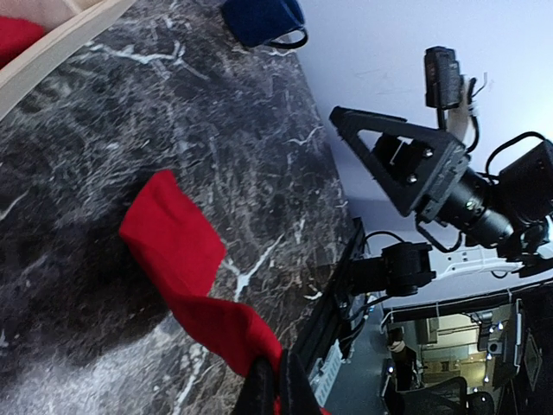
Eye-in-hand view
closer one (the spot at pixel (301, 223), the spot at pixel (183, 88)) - the spot at pixel (183, 88)
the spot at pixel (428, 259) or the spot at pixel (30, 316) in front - the spot at pixel (30, 316)
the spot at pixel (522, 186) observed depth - 18 cm
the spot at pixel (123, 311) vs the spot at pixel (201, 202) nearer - the spot at pixel (123, 311)
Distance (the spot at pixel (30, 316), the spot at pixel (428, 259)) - 49 cm
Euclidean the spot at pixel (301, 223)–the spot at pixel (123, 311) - 28 cm
